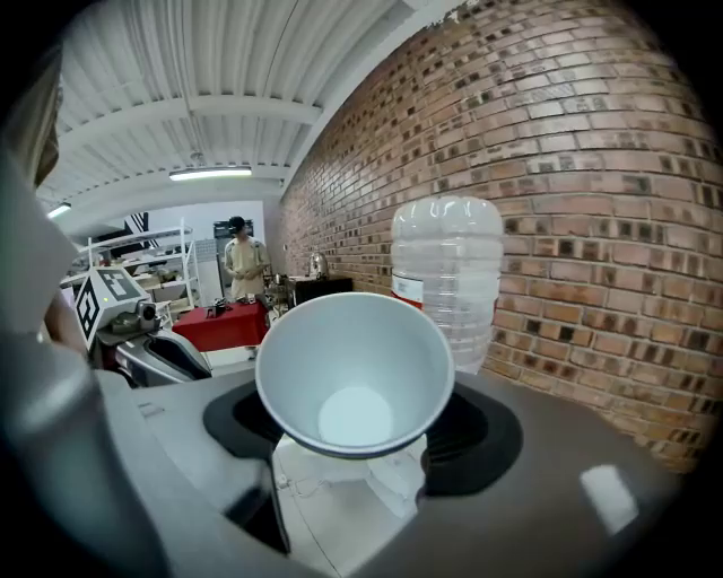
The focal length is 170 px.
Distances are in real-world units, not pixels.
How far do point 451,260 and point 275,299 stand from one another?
12.490 ft

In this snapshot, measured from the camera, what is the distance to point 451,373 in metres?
0.068

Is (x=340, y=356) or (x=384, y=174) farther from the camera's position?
(x=384, y=174)

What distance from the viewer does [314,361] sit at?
0.104 m

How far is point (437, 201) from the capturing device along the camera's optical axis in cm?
26.7

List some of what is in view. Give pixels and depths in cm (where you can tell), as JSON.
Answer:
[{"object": "cup", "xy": [354, 373], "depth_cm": 11.4}, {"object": "ceiling tube lamp", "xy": [209, 173]}]

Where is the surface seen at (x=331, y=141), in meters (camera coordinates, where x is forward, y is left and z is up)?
(1.200, 0.219, 1.221)

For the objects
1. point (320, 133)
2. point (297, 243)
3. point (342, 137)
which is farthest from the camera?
point (297, 243)

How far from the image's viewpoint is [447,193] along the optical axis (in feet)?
1.848

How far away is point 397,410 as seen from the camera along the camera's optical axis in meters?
0.100

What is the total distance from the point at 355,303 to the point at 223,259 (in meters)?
4.714

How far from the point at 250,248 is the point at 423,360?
2214mm

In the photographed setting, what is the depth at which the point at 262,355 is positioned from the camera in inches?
3.04

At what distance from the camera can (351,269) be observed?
122.5 centimetres

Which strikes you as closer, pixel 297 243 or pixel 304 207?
pixel 304 207

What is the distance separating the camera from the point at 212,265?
3.314 metres

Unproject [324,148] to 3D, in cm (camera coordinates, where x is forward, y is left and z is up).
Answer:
(132.1, 30.0, 126.0)

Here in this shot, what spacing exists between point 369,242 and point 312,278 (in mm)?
446
